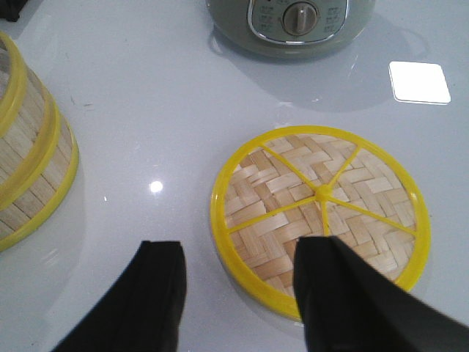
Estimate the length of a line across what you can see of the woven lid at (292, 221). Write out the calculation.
Physical size ≈ 21.8 cm
Opposite edges: (216, 242), (417, 189)
Size in the image = √((417 - 216)² + (242 - 189)²) = 208 px
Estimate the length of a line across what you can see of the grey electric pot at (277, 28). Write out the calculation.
Physical size ≈ 19.6 cm
Opposite edges: (219, 28), (363, 28)
Size in the image = 363 - 219 = 144 px
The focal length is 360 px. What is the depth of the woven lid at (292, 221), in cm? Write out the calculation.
Distance from the camera = focal length × physical size / size in the image = 360 × 21.8 / 208 = 37.7 cm
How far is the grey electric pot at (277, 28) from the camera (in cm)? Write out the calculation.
Distance from the camera = focal length × physical size / size in the image = 360 × 19.6 / 144 = 49.0 cm
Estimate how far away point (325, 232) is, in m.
0.339
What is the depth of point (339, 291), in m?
0.085
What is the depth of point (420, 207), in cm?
37.1
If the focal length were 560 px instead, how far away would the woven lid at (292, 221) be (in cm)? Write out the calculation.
Distance from the camera = focal length × physical size / size in the image = 560 × 21.8 / 208 = 58.7 cm
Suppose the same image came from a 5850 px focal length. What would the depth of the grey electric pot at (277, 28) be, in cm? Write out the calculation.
Distance from the camera = focal length × physical size / size in the image = 5850 × 19.6 / 144 = 796.3 cm
